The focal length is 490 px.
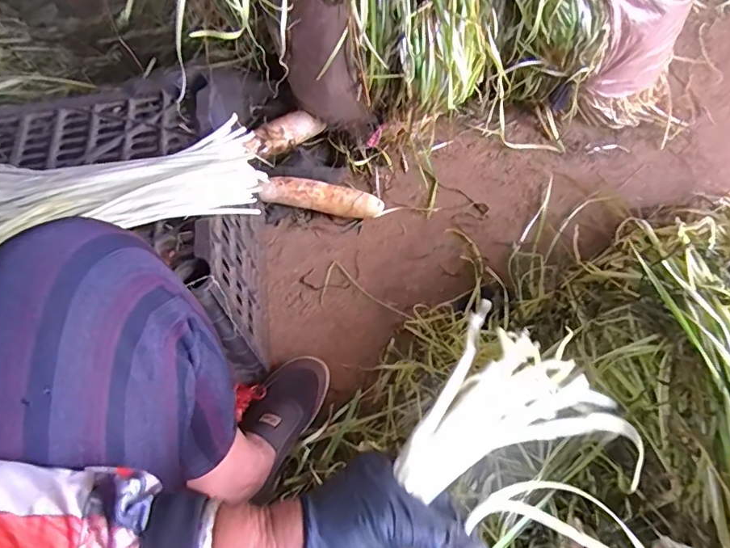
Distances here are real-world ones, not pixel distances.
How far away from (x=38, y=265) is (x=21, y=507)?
139 mm

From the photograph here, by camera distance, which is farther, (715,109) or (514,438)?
(715,109)

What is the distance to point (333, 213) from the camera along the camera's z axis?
0.90 metres

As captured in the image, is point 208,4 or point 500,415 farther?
point 208,4

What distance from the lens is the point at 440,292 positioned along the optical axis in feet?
2.72

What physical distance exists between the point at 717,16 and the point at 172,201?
1505 millimetres

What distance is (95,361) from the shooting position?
1.045ft

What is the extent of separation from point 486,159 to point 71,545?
916mm

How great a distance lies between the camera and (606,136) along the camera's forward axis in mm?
1017

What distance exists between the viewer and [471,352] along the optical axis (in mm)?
368

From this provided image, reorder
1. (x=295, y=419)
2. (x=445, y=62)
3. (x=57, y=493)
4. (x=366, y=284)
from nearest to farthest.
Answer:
(x=57, y=493) → (x=295, y=419) → (x=445, y=62) → (x=366, y=284)

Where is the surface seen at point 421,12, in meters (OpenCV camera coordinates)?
(0.083, -0.382, 0.709)

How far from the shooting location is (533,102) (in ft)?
3.40

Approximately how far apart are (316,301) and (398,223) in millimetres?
219

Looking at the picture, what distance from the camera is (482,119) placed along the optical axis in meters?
1.02

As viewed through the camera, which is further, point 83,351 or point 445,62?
point 445,62

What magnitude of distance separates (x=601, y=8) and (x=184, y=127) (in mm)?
665

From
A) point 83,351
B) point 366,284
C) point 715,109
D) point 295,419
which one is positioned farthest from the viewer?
point 715,109

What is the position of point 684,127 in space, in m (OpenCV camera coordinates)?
(0.689, -0.316, 1.022)

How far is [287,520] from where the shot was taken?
0.29m

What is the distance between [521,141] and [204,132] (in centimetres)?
67.8

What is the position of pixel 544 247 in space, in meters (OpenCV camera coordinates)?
(0.320, -0.047, 0.854)

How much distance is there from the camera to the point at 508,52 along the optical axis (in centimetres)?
89.6
